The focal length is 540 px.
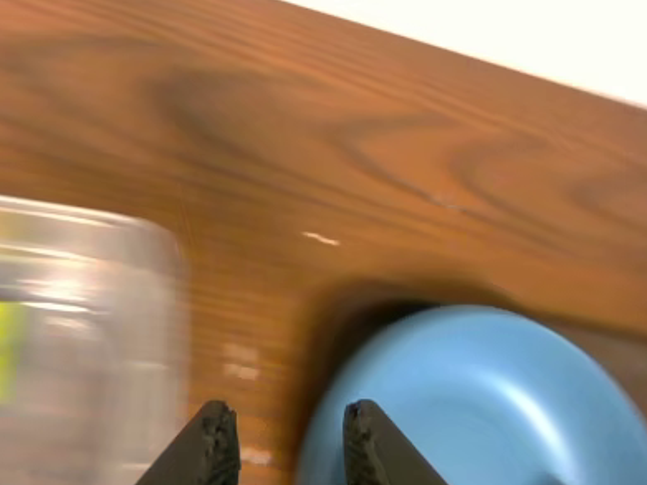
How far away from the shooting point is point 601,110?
18.21 inches

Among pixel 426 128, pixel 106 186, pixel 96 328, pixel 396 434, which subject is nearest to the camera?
pixel 396 434

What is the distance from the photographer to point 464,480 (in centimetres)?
29.9

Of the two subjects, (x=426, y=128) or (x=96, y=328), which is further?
(x=426, y=128)

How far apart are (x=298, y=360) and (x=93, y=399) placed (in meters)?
0.106

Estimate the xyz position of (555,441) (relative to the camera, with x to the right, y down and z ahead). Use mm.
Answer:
(131, 113, 316)

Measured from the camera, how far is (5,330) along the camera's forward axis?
241 mm

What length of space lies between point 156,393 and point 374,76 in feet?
0.845

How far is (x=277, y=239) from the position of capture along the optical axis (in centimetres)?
31.3

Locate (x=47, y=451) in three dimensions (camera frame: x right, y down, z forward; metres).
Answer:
(-0.124, 0.093, 0.231)

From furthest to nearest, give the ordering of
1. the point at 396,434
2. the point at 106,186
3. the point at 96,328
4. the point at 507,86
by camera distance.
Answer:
the point at 507,86, the point at 106,186, the point at 96,328, the point at 396,434

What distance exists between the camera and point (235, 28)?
0.354m

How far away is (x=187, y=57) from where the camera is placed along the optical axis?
1.092ft

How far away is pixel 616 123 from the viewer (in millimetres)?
464

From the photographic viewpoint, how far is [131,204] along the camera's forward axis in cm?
28.8

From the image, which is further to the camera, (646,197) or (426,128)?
(646,197)

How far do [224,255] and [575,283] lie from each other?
0.246 metres

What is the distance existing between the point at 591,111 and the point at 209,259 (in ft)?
1.140

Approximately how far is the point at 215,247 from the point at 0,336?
11.5 cm

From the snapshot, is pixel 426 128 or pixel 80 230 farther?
pixel 426 128

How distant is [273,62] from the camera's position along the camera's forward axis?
0.356 meters

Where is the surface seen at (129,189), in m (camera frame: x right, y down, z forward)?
(-0.107, -0.029, 0.290)

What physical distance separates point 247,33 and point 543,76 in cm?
25.0
